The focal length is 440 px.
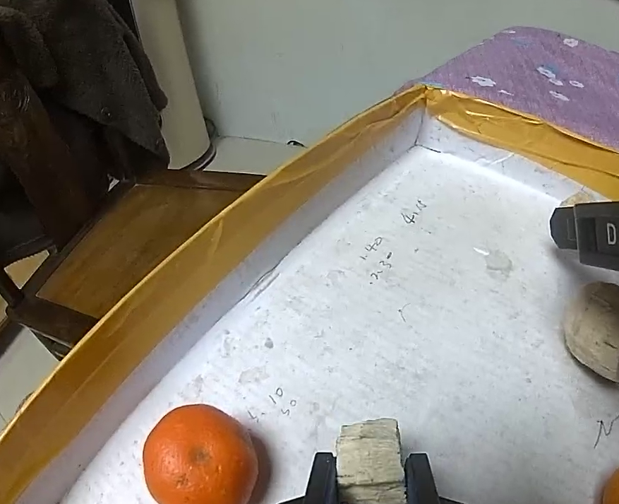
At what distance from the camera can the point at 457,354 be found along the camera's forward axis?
0.15 meters

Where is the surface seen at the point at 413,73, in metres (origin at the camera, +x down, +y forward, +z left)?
(-0.600, 1.329, -0.316)

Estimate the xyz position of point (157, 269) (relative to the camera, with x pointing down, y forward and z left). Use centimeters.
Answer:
(0.4, 13.4, 4.9)

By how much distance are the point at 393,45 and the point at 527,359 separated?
1.38m

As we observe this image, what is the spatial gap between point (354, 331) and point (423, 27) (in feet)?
4.33

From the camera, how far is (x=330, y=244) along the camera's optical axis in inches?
7.53

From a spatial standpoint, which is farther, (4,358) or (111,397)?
(4,358)

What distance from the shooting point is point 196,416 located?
109 millimetres

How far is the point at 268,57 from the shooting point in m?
1.58

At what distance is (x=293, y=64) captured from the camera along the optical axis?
1.55 metres

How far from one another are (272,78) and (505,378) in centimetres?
169.2

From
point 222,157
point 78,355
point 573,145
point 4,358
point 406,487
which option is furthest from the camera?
point 222,157

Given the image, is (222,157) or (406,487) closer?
(406,487)

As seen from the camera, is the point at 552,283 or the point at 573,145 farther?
the point at 573,145

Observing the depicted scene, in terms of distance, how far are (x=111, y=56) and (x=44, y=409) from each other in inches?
31.41

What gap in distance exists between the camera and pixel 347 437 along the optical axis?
11.8 centimetres

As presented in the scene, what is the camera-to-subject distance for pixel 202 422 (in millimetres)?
108

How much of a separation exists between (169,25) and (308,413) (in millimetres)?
1727

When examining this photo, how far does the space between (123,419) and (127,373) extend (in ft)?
0.06

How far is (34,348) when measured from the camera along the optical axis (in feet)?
3.99

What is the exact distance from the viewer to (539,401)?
128mm

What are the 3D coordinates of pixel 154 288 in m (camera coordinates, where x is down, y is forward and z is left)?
(0.010, 0.135, 0.050)

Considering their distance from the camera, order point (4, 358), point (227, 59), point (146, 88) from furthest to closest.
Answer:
point (227, 59) → point (4, 358) → point (146, 88)
